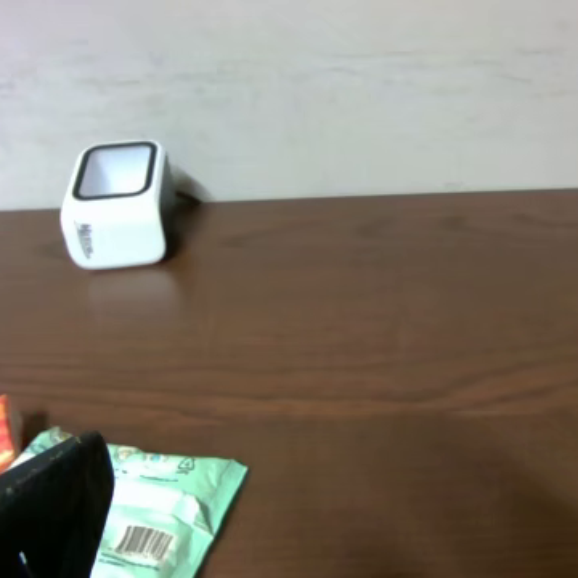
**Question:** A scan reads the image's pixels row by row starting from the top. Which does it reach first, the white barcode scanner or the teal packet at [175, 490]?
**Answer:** the white barcode scanner

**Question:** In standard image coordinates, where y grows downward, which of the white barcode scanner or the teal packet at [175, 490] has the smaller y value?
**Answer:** the white barcode scanner

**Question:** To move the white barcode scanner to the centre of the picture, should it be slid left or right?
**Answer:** right

